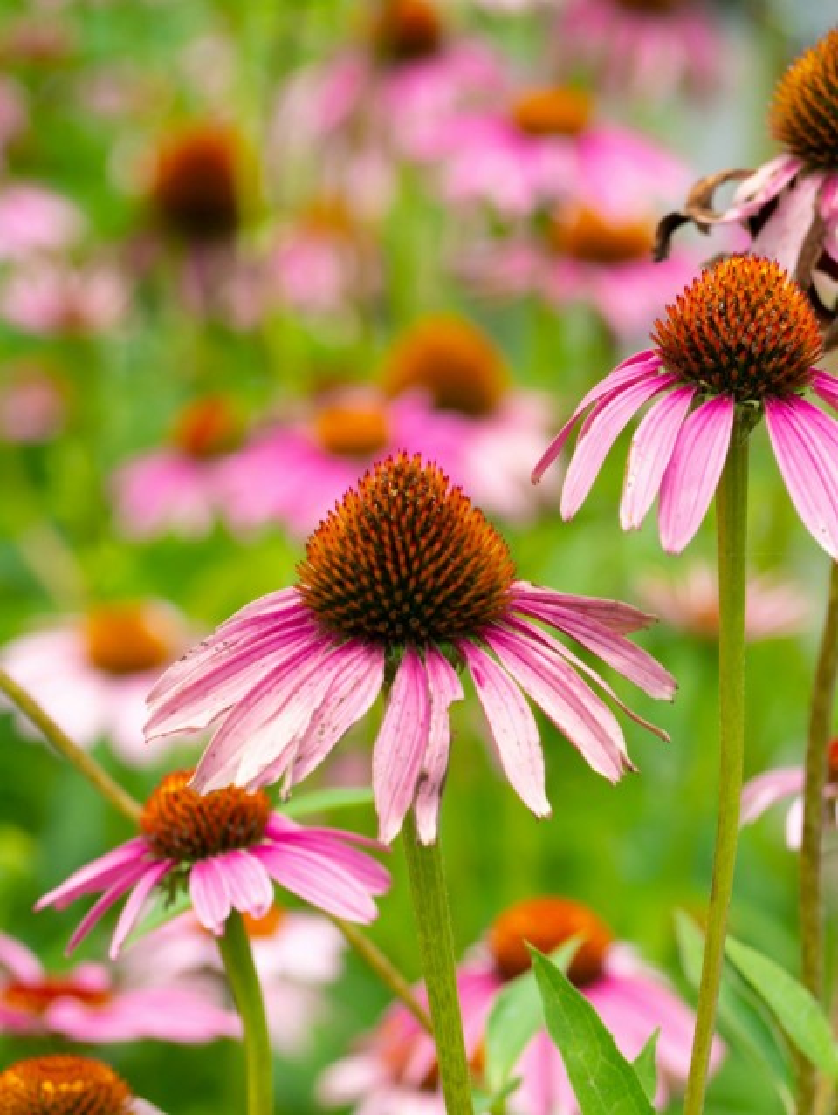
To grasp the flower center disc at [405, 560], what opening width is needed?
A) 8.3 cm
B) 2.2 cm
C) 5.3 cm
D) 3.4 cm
D) 3.4 cm

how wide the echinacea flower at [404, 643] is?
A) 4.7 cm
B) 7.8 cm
B) 7.8 cm

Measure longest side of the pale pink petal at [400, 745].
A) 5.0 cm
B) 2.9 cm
B) 2.9 cm

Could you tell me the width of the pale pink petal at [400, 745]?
0.7 cm

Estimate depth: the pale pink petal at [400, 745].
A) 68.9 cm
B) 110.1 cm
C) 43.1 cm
C) 43.1 cm

